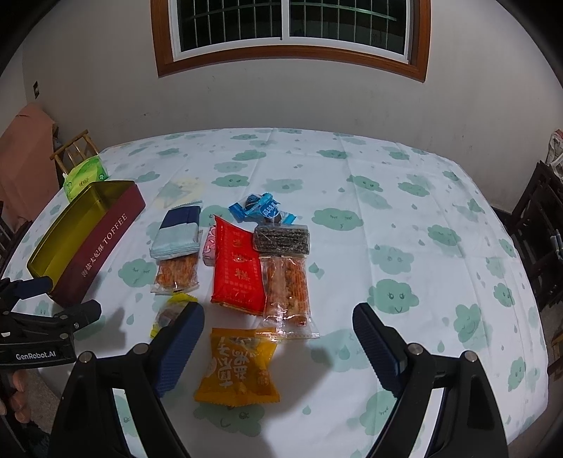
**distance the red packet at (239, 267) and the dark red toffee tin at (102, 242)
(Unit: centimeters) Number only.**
22.1

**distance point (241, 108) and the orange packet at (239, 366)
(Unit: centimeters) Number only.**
125.1

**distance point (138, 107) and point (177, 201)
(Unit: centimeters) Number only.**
135.4

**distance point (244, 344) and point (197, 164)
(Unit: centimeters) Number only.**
37.8

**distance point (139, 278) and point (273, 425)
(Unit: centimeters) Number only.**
22.4

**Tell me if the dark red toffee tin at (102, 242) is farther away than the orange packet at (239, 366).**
yes

